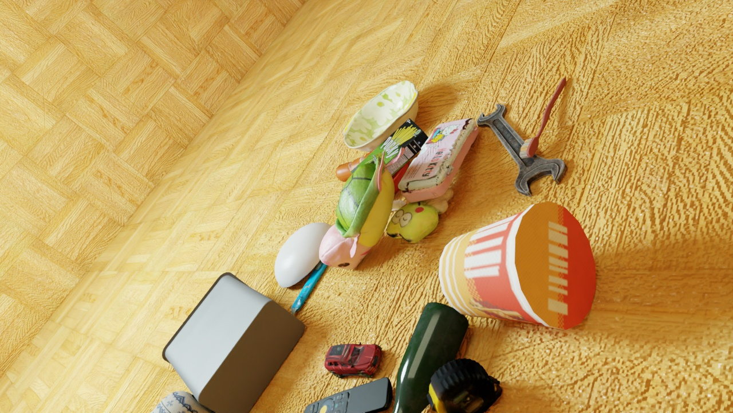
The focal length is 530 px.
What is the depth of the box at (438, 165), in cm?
83.6
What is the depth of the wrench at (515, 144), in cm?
79.5
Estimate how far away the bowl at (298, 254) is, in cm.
99.4
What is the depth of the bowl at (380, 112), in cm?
110.7
